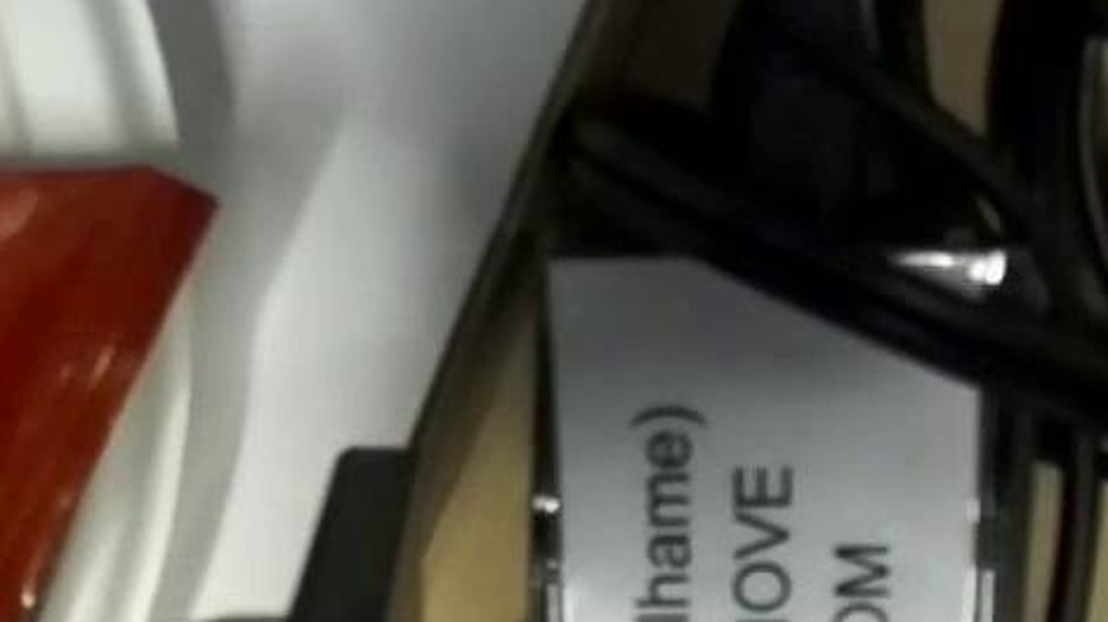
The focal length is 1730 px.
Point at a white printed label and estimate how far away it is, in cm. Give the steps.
Pixel: (772, 524)
Opposite edges: (548, 585), (977, 585)
Size in pixels = 977 - 548 = 429 px
Physical size ≈ 4.1 cm
Distance from the camera = focal length × physical size / size in pixels = 1730 × 4.1 / 429 = 16.5 cm
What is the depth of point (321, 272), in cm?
20.4
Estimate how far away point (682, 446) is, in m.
0.163
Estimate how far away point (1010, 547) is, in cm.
16.7
